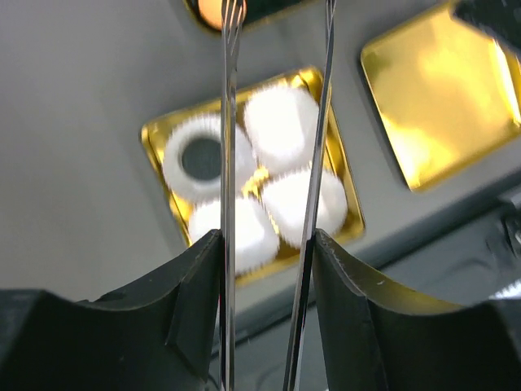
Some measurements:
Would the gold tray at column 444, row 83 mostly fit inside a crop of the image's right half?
yes
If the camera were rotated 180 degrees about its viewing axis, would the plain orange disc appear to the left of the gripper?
no
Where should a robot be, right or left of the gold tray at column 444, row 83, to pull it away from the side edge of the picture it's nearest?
left
